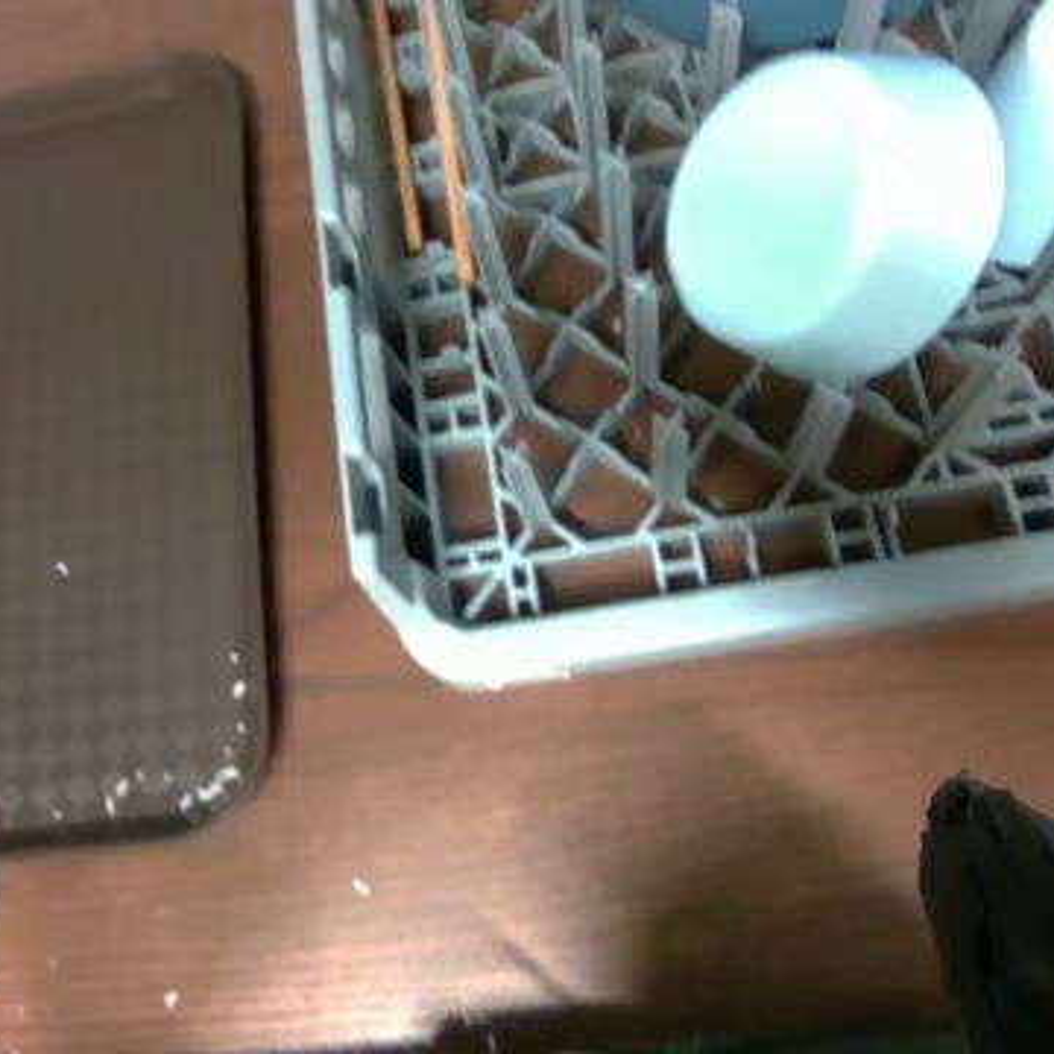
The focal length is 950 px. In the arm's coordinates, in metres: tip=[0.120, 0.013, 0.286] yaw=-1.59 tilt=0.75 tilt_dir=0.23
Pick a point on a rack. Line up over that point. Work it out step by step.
Rack: at (680, 557)
Spot straight below the gripper: (607, 828)
Gap right in the picture ~ 0.035 m
Gap up in the picture ~ 0.105 m
Picture right, in the arm's axes = (cos(yaw), sin(yaw)) = (cos(-1.59), sin(-1.59)) = (-0.019, -1.000)
Picture up, in the arm's axes = (-sin(yaw), cos(yaw)) = (1.000, -0.019)
Move = gap right * picture right + gap up * picture up = 0.035 * (-0.019, -1.000) + 0.105 * (1.000, -0.019) = (0.104, -0.037) m
Goal = tip + move = (0.120, 0.013) + (0.104, -0.037) = (0.224, -0.024) m
Distance to move = sqrt(0.104**2 + (-0.037)**2) = 0.110 m
Lined up to begin with (within 0.02 m)? 0.110 >= 0.02, so no
